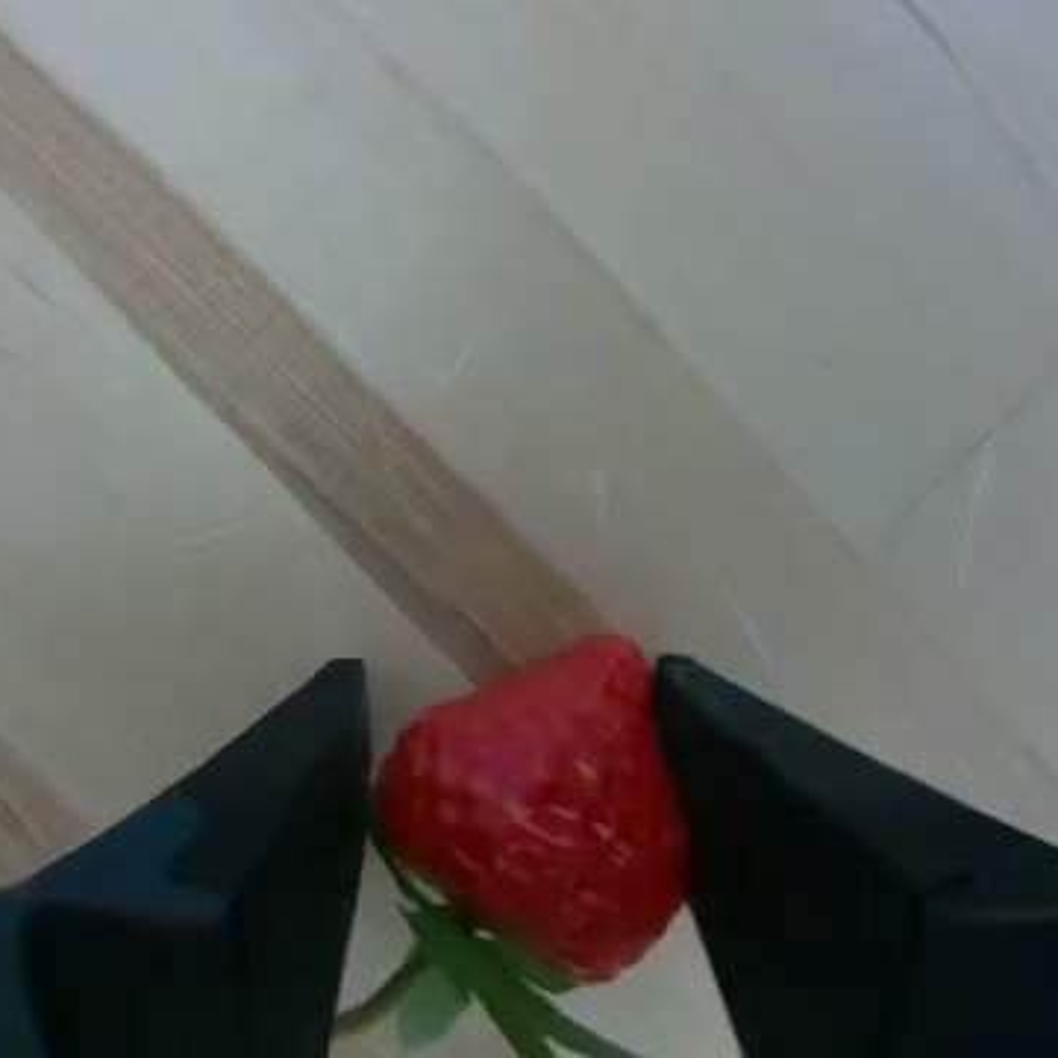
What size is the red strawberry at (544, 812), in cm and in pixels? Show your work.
True size ≈ 2.9 cm
Endpoints: (489, 686), (616, 974)
Size in pixels = √((616 - 489)² + (974 - 686)²) = 315 px
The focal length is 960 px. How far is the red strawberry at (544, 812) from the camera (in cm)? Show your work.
Depth = focal length · true size / size in pixels = 960 · 2.9 / 315 = 8.8 cm
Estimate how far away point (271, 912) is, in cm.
6.6
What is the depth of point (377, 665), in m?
0.112
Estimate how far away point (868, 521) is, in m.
0.113
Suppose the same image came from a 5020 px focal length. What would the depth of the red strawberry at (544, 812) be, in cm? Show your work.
Depth = focal length · true size / size in pixels = 5020 · 2.9 / 315 = 46.2 cm
